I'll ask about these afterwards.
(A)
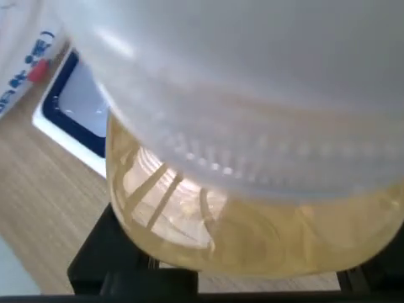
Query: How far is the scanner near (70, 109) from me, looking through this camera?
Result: 8.5 inches
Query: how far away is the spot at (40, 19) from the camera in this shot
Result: 10.1 inches
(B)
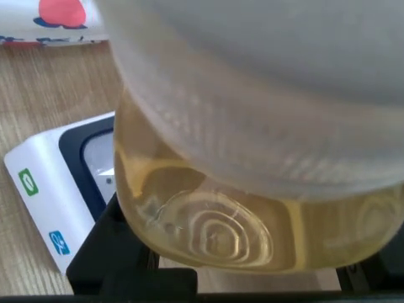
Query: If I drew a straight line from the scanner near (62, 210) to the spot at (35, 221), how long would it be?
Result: 1.5 inches
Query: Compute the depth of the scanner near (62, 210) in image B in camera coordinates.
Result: 6.8 inches
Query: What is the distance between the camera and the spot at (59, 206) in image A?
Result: 10.4 inches
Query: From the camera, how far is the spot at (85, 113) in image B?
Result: 10.0 inches
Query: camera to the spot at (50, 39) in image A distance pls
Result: 11.1 inches
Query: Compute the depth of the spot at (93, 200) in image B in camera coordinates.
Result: 7.0 inches
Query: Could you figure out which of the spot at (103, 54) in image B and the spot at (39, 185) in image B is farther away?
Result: The spot at (103, 54) in image B
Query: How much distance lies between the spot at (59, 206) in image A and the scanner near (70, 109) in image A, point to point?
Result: 4.0 inches
